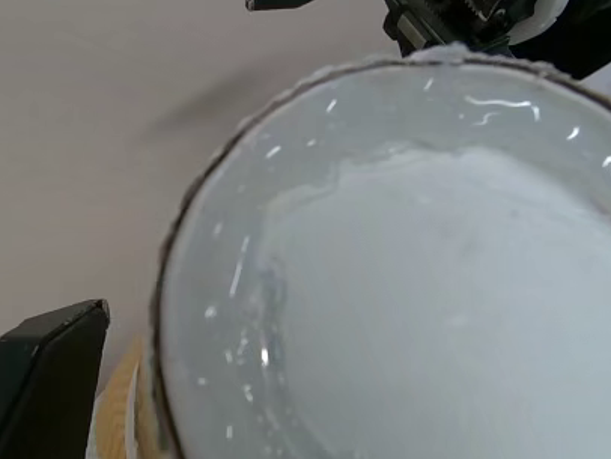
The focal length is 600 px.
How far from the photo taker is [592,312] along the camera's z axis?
0.257 ft

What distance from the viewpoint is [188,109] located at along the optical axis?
0.335 meters

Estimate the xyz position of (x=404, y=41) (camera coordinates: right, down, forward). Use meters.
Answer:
(0.038, -0.073, 0.242)

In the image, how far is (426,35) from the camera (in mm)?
230

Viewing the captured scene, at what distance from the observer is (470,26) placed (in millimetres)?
223

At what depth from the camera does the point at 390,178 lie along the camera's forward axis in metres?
0.081

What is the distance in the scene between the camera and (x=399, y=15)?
237mm

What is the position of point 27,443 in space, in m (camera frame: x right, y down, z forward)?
(-0.032, 0.025, 0.064)

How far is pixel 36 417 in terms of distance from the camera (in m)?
0.067

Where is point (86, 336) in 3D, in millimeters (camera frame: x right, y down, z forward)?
(-33, 16, 86)

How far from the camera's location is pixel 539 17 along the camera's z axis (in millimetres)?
229

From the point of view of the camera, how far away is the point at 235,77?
1.218ft
